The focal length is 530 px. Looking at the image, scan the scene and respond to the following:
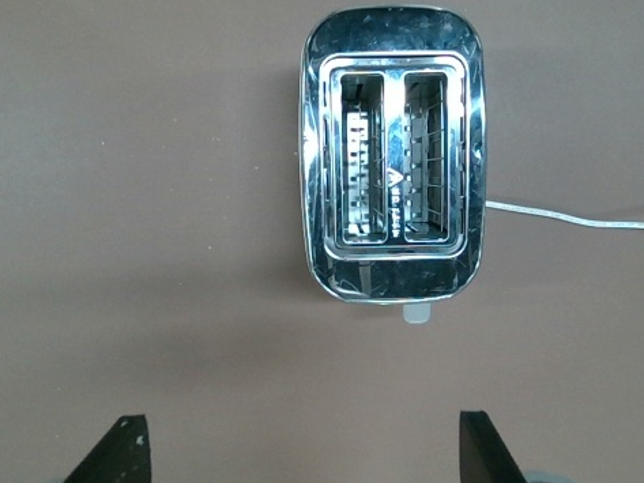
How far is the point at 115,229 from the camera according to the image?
0.63 metres

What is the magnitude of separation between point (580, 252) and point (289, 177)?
35.9cm

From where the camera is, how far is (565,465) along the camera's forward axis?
0.66 meters

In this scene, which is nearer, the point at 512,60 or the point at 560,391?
the point at 512,60

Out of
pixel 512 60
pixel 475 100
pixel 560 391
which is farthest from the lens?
pixel 560 391

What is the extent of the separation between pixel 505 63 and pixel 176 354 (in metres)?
0.52

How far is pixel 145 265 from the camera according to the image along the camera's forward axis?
63.7 centimetres

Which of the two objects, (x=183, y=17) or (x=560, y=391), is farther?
(x=560, y=391)

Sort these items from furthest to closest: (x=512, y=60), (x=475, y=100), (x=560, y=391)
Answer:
1. (x=560, y=391)
2. (x=512, y=60)
3. (x=475, y=100)

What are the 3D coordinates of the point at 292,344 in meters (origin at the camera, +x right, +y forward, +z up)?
(-0.036, 0.645, -0.126)

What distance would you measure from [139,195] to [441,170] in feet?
1.20

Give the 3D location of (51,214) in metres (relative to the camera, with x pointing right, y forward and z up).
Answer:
(-0.321, 0.632, 0.032)

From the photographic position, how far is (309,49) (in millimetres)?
429

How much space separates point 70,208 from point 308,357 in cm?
33.5

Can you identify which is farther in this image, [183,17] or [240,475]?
[240,475]

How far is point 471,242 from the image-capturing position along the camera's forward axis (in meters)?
0.44

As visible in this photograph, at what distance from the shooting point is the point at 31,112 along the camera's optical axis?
2.024ft

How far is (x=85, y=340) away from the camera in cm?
65.2

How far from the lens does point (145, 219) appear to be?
63.0 cm

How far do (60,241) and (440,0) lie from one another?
0.53 m

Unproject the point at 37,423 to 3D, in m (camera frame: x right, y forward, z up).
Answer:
(-0.354, 0.667, -0.227)

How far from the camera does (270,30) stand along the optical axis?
59.8 cm

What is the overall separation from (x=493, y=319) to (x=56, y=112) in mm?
572
